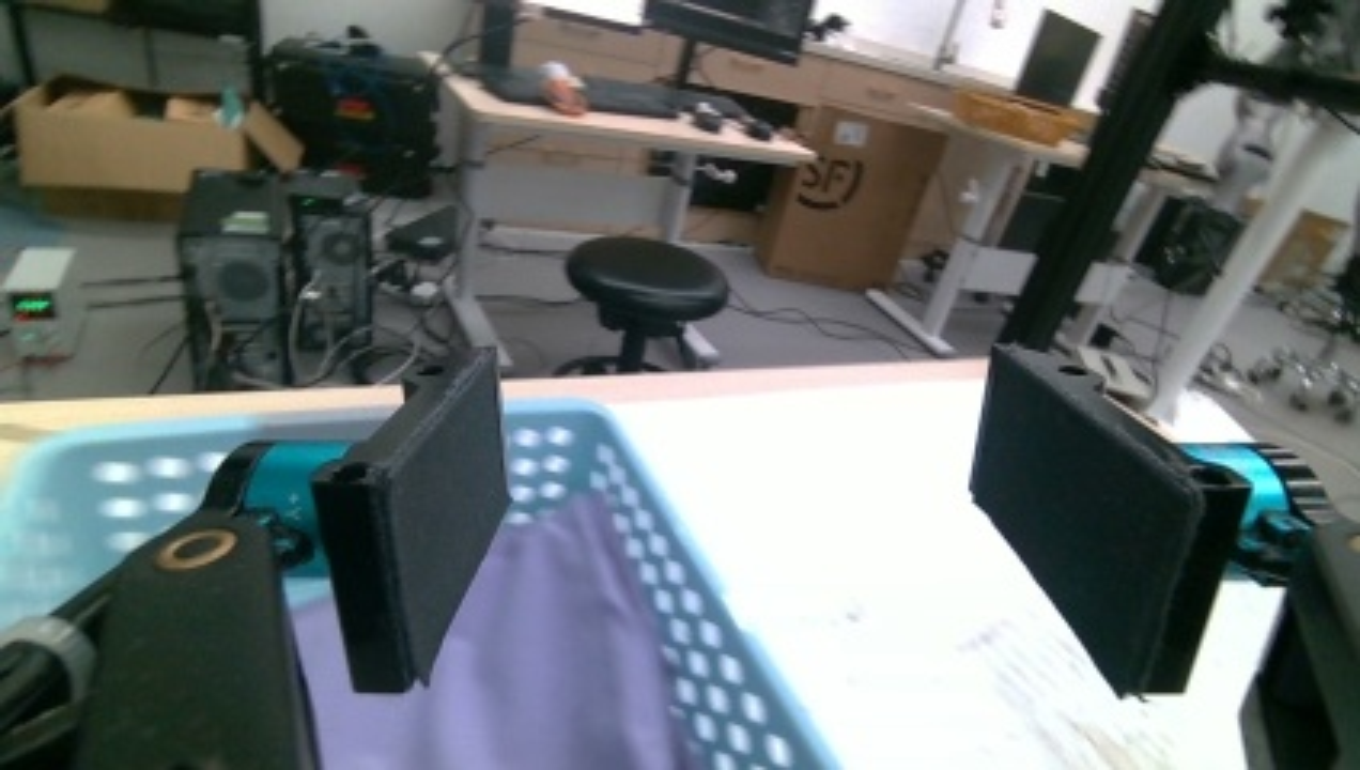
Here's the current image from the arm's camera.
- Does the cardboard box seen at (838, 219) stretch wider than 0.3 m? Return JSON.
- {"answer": true}
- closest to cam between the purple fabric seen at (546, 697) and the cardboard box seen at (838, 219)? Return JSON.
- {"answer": "purple fabric"}
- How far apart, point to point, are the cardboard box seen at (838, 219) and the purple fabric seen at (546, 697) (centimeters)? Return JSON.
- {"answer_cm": 264.6}
